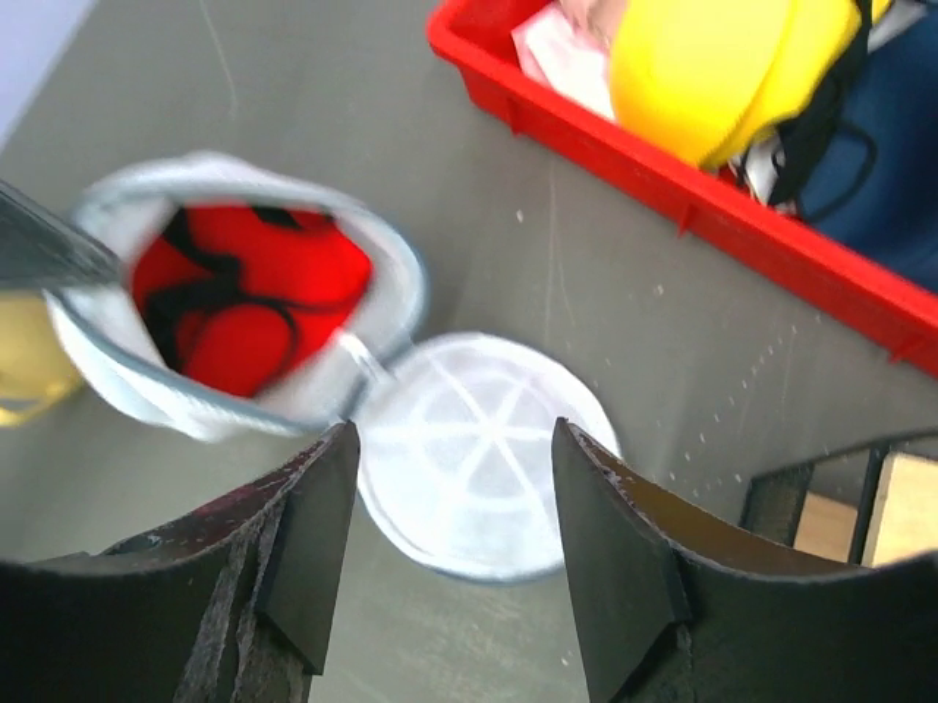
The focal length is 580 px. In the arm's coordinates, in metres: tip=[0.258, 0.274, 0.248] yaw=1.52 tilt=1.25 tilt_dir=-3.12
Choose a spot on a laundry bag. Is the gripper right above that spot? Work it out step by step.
Laundry bag: pixel (122, 211)
Going straight down, the gripper lands at: (531, 514)
Gap right in the image ≈ -0.142 m
Gap up in the image ≈ 0.102 m
Image right, in the arm's axes = (cos(yaw), sin(yaw)) = (cos(1.52), sin(1.52)) = (0.051, 0.999)
Image up, in the arm's axes = (-sin(yaw), cos(yaw)) = (-0.999, 0.051)
Move = gap right · image right + gap up · image up = -0.142 · (0.051, 0.999) + 0.102 · (-0.999, 0.051) = (-0.109, -0.137) m
Target = tip + move = (0.258, 0.274) + (-0.109, -0.137) = (0.149, 0.137) m
Length of the move = √((-0.109)² + (-0.137)²) = 0.175 m
Lined up (within 0.02 m)? 0.175 ≥ 0.02, so no
